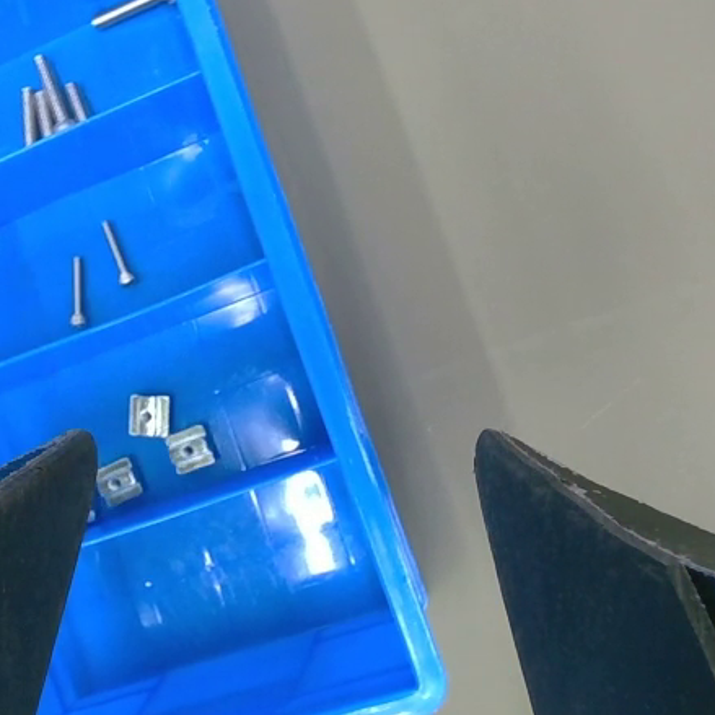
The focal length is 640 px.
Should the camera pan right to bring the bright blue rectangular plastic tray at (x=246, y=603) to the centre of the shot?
no
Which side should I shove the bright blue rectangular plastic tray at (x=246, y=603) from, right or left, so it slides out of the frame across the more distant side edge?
left
